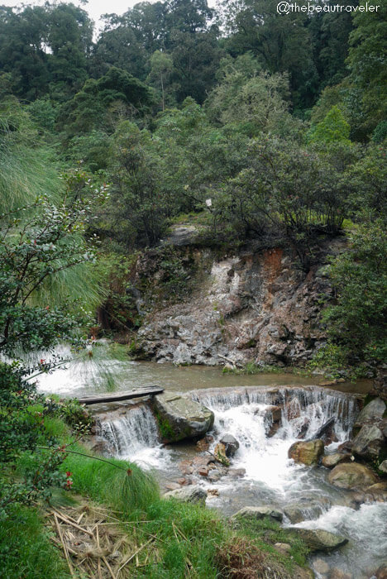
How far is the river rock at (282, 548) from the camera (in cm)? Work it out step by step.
Edges: (273, 546), (290, 550)
True size ≈ 23.7 cm
Size in pixels = √((290 - 273)² + (550 - 546)²) = 17 px
Focal length ≈ 390 px
Depth = focal length × true size / size in pixels = 390 × 23.7 / 17 = 543.7 cm
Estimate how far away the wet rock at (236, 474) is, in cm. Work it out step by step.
Edges: (227, 473), (245, 473)
True size ≈ 37.3 cm
Size in pixels = 245 - 227 = 18 px
Depth = focal length × true size / size in pixels = 390 × 37.3 / 18 = 808.2 cm
